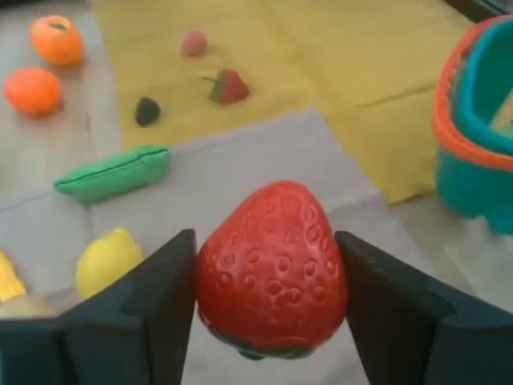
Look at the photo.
1. How far to the side of the end effector does the red strawberry at [268, 274] lie?
0.3cm left
